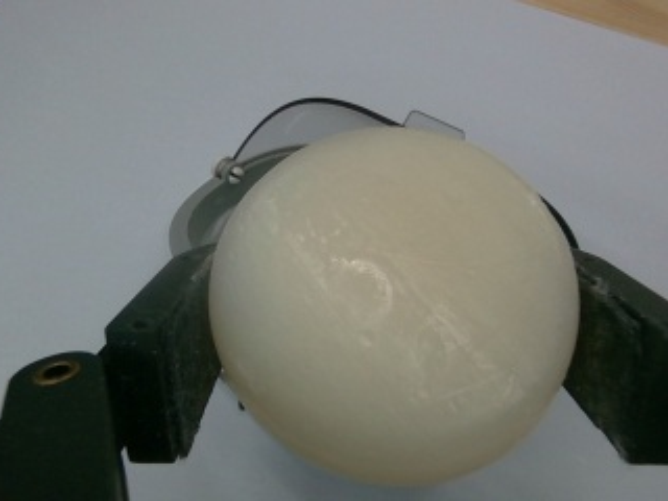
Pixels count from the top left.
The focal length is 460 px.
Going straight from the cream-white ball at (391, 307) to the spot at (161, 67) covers 27.5 centimeters.
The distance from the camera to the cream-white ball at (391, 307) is 6.9 centimeters.
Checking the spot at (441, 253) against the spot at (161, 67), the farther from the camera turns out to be the spot at (161, 67).
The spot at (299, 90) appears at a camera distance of 25.7 centimeters.
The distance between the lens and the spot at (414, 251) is 7.2 centimeters.
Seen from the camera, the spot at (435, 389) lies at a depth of 6.6 centimeters.
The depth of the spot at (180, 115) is 26.0 centimeters.
